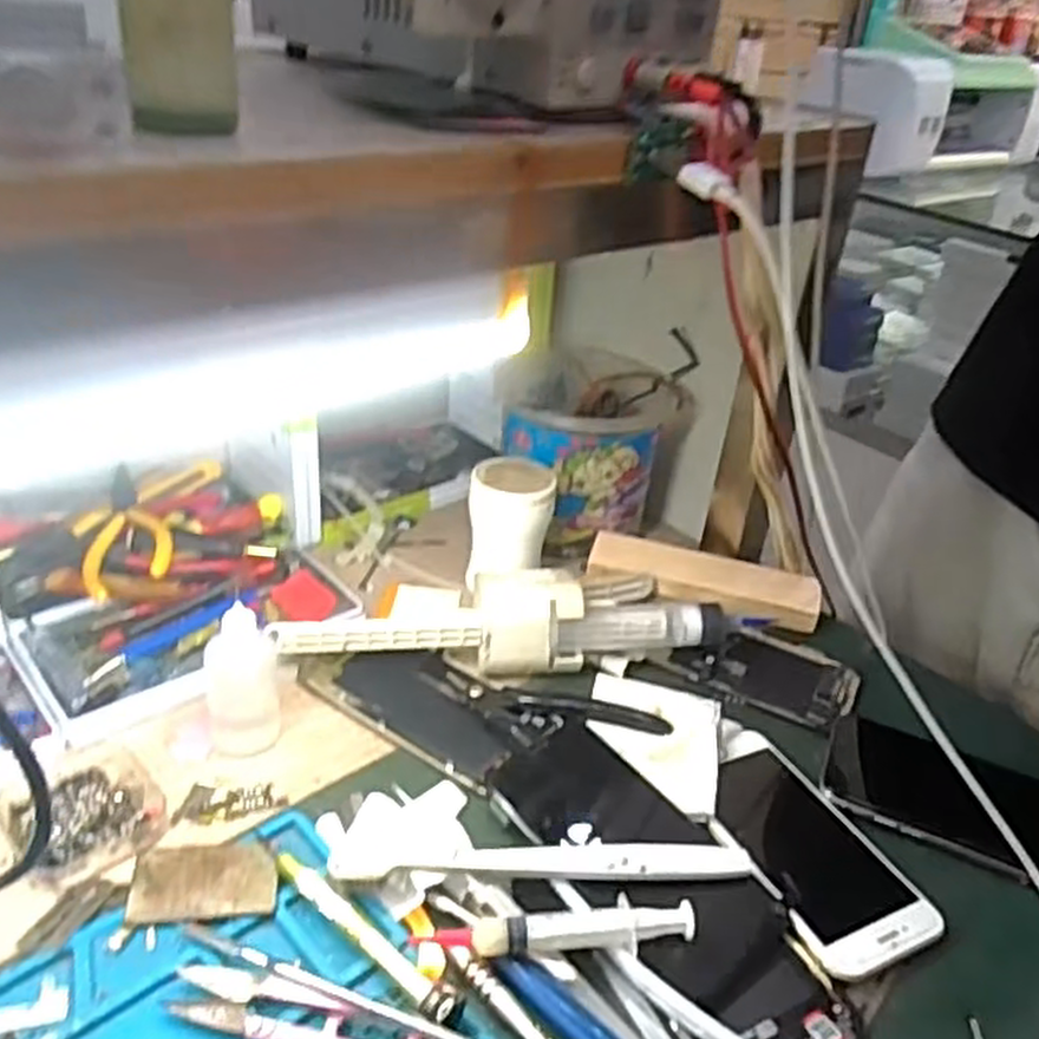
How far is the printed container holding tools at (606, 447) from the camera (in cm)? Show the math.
Endpoints: (579, 348), (579, 547)
Actual size ≈ 14.4 cm
Size in pixels = 547 − 348 = 199 px
Focal length ≈ 920 px
Distance = focal length × actual size ÷ size in pixels = 920 × 14.4 ÷ 199 = 66.6 cm
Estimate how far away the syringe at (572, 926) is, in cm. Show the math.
Endpoints: (415, 942), (696, 920)
Actual size ≈ 11.7 cm
Size in pixels = √((696 − 415)² + (942 − 920)²) = 282 px
Distance = focal length × actual size ÷ size in pixels = 920 × 11.7 ÷ 282 = 38.2 cm
